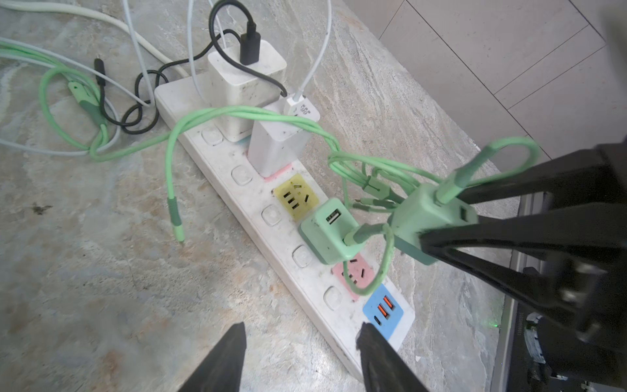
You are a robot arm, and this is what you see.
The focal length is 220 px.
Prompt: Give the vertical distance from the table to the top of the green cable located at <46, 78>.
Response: Approximately 15 millimetres.

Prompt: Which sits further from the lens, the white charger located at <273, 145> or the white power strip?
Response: The white power strip.

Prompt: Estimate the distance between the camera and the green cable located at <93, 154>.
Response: Approximately 182 millimetres.

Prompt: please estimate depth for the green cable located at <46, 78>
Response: Approximately 183 millimetres.

